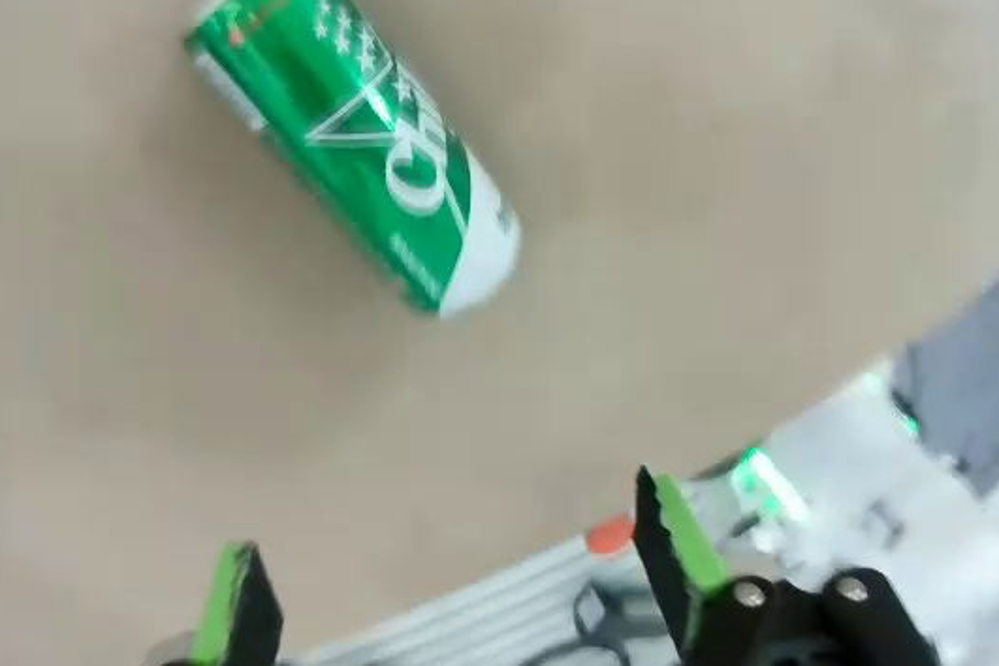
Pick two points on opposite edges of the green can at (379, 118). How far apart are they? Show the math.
Real size ≈ 4.7 cm
Endpoints: (305, 180), (421, 84)
Size in pixels = √((421 - 305)² + (180 - 84)²) = 151 px
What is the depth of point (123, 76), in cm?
21.9
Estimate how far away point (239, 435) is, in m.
0.299
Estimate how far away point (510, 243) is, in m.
0.229
